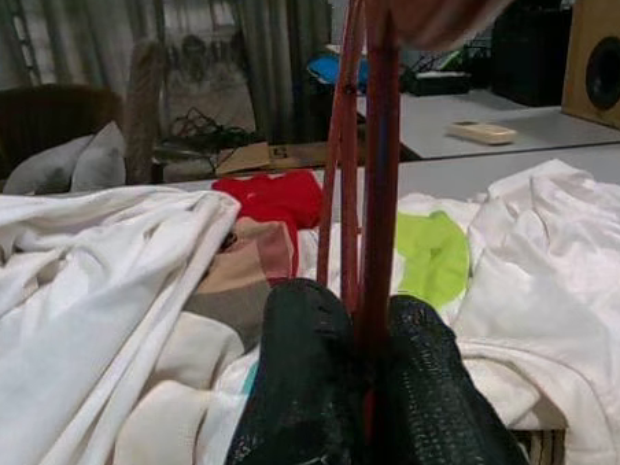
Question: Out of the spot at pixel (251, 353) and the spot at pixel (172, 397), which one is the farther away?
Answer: The spot at pixel (251, 353).

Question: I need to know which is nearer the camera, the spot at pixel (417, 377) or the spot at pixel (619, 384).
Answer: The spot at pixel (417, 377).

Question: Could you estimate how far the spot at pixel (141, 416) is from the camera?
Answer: 202 millimetres.

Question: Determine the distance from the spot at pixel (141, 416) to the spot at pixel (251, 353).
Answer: 56 millimetres.

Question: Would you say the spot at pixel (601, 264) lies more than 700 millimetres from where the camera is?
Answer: No.

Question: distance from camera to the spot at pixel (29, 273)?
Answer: 292 millimetres.

